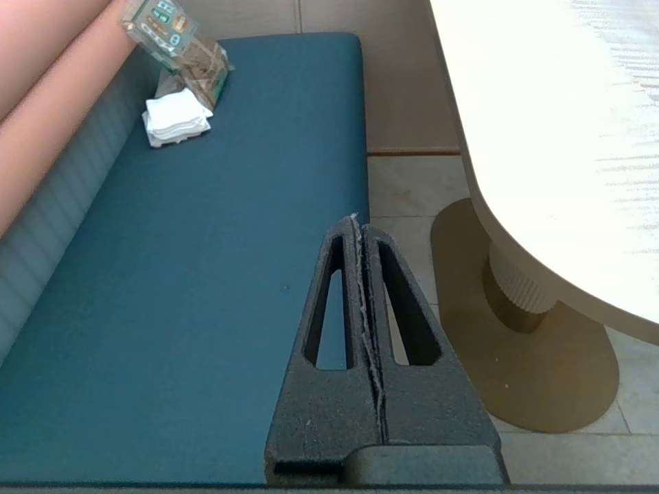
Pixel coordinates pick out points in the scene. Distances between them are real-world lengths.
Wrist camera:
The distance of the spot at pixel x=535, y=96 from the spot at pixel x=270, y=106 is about 71 cm.
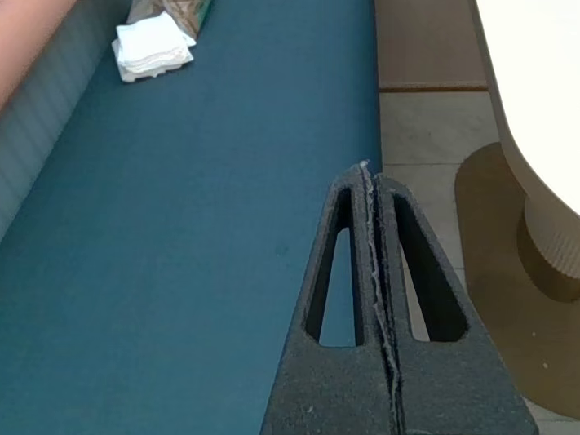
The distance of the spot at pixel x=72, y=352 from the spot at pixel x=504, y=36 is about 56 cm.
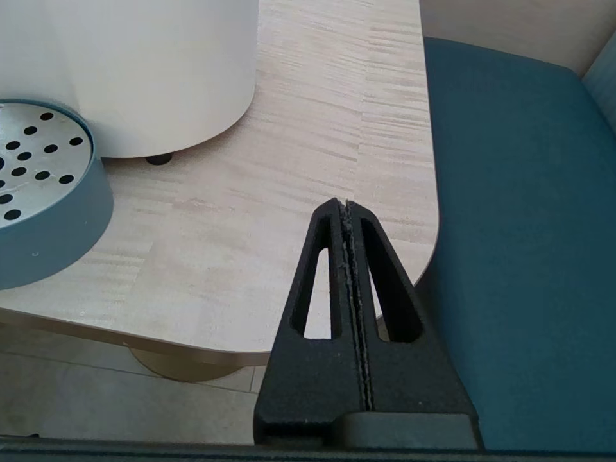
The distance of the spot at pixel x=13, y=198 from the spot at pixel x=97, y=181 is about 5 cm.
